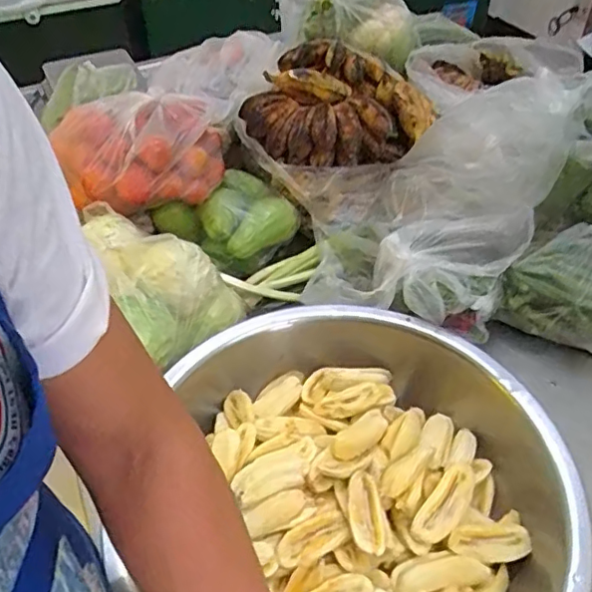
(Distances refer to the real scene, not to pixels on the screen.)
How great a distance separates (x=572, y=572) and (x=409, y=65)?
784mm

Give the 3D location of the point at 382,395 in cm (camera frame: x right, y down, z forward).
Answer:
(10.3, 11.8, 69.1)

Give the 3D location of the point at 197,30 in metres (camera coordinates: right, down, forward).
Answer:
(-0.293, -0.792, 1.733)

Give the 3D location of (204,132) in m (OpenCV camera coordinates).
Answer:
(-0.133, -0.240, 0.850)

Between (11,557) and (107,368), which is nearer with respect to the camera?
(11,557)

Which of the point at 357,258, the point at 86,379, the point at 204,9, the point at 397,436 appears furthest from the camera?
the point at 204,9

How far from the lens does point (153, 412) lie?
38.5 cm

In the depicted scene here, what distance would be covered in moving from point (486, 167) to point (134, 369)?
0.56m

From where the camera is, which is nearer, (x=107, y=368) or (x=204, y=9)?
(x=107, y=368)

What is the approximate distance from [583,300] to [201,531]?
587 mm

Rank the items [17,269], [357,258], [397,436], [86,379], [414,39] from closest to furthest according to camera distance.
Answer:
[17,269] → [86,379] → [397,436] → [357,258] → [414,39]

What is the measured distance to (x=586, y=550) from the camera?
516mm

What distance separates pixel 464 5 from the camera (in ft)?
6.18

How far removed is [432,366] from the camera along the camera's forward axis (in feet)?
2.29

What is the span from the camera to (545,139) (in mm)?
745

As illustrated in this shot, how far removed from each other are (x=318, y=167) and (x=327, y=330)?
264 mm

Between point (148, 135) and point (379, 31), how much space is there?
0.43 meters

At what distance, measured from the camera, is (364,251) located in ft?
2.70

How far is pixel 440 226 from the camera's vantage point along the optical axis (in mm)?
764

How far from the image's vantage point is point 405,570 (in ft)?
1.87

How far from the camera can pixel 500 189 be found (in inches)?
29.45

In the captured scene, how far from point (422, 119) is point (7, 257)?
729 mm

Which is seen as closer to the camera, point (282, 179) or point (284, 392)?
point (284, 392)
